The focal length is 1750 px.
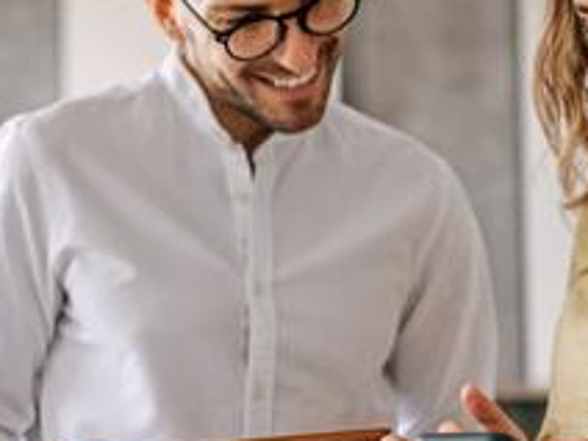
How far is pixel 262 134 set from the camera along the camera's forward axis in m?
1.29

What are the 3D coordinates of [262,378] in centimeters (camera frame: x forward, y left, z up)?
(125, 2, -11)

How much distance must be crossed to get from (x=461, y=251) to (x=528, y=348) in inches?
115

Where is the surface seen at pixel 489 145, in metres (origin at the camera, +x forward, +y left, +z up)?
(4.16, -0.46, 0.18)

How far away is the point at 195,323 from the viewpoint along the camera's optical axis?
1251mm

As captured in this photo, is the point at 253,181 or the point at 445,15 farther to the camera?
the point at 445,15

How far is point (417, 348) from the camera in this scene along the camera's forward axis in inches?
52.3

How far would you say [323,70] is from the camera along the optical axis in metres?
1.18

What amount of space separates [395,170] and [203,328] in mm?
194

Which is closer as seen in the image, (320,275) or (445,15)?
(320,275)

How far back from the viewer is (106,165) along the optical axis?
1280mm

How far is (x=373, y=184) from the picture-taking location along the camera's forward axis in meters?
1.31

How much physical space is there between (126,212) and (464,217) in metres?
0.26

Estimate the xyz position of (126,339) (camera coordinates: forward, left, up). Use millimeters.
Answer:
(1243, 120, -85)

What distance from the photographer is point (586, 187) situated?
107cm

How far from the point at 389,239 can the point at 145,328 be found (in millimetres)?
195

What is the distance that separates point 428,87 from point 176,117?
286 cm

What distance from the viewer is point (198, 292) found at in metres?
1.26

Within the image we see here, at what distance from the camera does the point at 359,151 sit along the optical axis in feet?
4.34

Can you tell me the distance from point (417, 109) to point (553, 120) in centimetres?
313

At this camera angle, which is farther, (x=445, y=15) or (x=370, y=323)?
(x=445, y=15)
